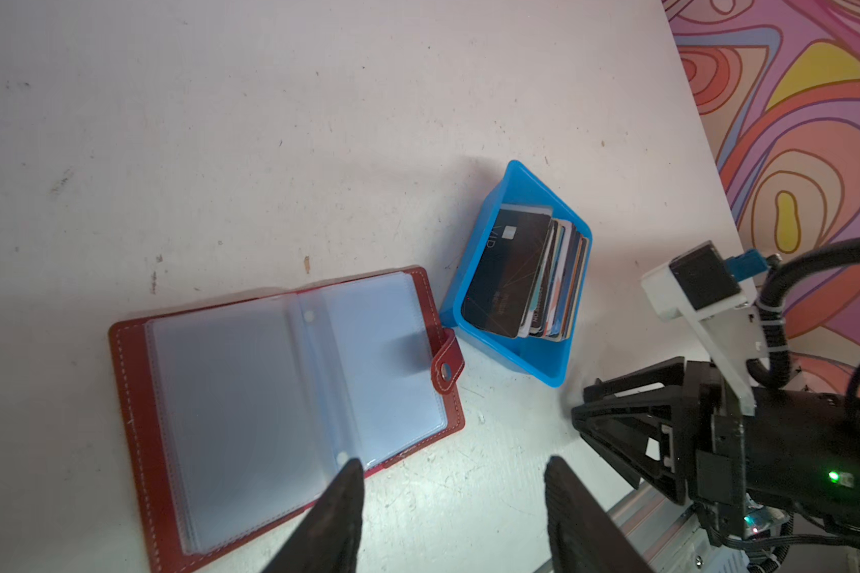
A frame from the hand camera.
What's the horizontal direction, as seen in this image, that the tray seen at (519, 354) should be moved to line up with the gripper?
left
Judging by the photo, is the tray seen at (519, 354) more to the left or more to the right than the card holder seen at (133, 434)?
right
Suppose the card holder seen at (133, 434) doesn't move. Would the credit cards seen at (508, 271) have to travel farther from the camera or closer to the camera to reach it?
closer
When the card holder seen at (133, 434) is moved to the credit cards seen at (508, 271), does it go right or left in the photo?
right
